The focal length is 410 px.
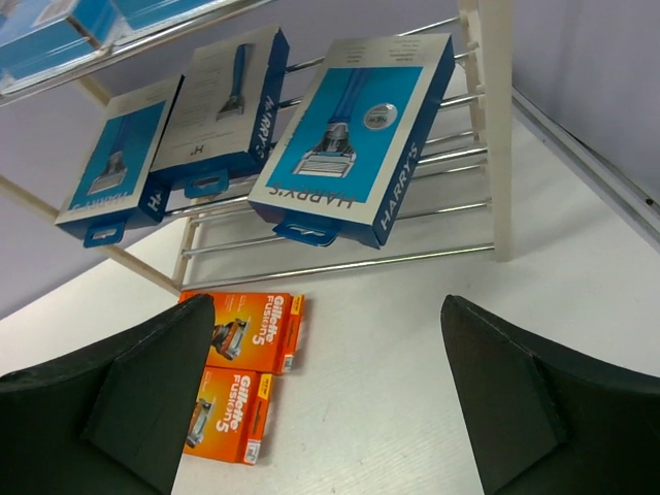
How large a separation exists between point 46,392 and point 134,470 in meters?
0.039

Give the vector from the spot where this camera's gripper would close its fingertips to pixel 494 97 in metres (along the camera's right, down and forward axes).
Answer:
(0.113, -0.117, 0.118)

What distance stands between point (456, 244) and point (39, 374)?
18.34 inches

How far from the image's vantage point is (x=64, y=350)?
642 mm

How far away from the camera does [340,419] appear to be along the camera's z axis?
1.441 ft

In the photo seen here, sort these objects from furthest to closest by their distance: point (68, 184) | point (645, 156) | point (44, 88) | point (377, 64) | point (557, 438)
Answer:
1. point (68, 184)
2. point (645, 156)
3. point (377, 64)
4. point (44, 88)
5. point (557, 438)

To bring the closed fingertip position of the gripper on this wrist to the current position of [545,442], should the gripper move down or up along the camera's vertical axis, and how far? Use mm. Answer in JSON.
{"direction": "down", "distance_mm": 18}

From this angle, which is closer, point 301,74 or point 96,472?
point 96,472

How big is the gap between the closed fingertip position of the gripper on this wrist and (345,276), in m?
0.376

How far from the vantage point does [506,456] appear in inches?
3.66

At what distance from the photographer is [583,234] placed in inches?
17.38

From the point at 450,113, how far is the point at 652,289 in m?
0.340

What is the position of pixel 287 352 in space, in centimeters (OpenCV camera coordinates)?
(-4.8, 12.5, 48.0)

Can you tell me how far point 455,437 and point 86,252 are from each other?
64.3 centimetres

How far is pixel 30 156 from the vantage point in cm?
54.0

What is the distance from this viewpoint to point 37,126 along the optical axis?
513mm

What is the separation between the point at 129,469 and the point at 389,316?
0.406 meters

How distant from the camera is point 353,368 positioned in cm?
46.1

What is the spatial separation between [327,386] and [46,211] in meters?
0.350

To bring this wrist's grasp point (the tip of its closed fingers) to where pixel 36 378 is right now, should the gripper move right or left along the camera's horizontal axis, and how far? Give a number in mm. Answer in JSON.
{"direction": "left", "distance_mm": 48}

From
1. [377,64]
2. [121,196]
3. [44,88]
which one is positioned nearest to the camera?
[44,88]

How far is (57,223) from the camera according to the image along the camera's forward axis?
412 mm

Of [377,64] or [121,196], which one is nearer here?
[377,64]

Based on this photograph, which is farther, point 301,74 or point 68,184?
point 68,184

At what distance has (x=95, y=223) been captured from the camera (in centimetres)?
40.4

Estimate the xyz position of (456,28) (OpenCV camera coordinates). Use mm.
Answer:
(131, -223, 413)

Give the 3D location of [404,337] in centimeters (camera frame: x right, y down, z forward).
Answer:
(8.6, 10.3, 45.8)
